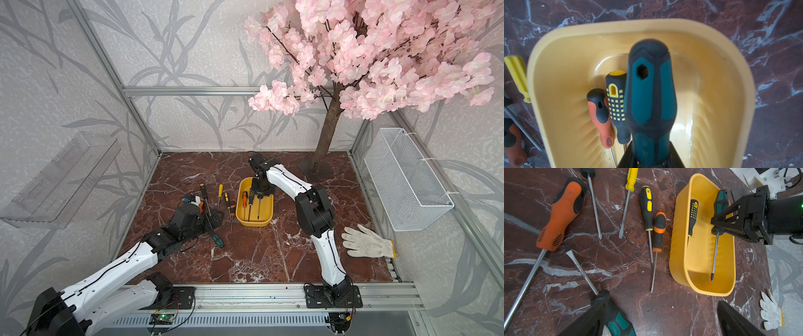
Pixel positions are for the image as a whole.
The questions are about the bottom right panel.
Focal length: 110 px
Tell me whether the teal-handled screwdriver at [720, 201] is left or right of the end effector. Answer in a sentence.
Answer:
In this image, the teal-handled screwdriver at [720, 201] sits on the gripper's right.
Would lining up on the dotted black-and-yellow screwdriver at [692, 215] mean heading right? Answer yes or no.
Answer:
Yes.
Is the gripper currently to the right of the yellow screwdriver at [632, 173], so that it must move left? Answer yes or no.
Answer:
Yes.
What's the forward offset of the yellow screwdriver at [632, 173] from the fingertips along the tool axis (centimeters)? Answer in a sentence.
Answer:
The approach depth from the fingertips to the yellow screwdriver at [632, 173] is about 19.5 centimeters.
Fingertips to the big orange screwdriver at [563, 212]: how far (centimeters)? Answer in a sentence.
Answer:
From the end effector fingertips to the big orange screwdriver at [563, 212] it is 16.3 centimeters.
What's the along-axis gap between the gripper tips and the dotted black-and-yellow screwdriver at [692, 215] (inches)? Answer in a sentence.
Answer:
Ignoring sideways offset, the dotted black-and-yellow screwdriver at [692, 215] is ahead of the fingertips along the tool axis by 8.5 inches.
